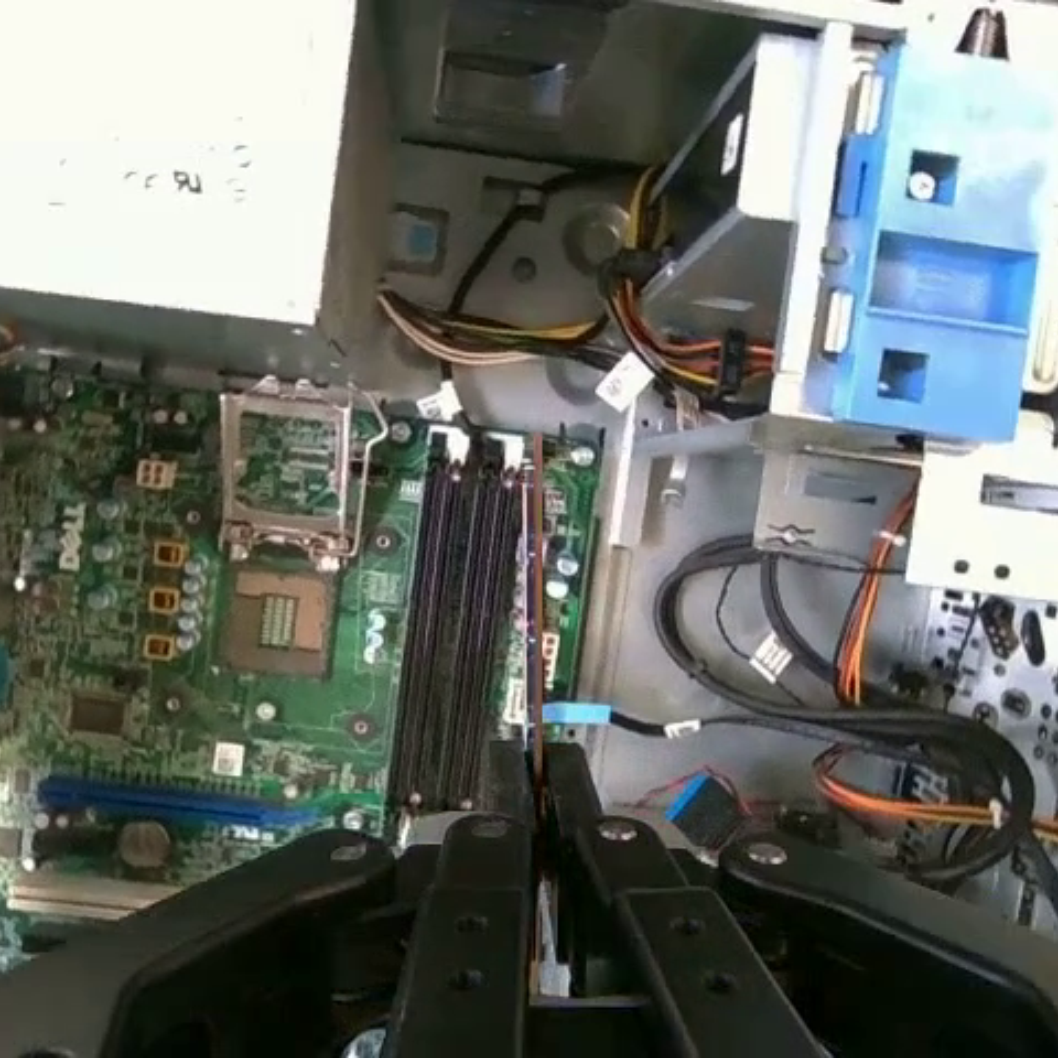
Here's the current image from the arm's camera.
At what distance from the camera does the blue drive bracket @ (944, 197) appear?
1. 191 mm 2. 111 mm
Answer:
1
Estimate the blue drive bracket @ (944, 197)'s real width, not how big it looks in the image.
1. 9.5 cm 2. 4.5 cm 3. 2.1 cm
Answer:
2
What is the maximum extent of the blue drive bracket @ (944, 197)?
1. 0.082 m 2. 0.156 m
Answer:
1
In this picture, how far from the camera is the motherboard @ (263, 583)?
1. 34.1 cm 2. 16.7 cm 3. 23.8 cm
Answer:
1
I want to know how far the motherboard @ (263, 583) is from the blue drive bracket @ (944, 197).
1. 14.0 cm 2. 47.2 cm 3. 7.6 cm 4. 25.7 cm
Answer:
4
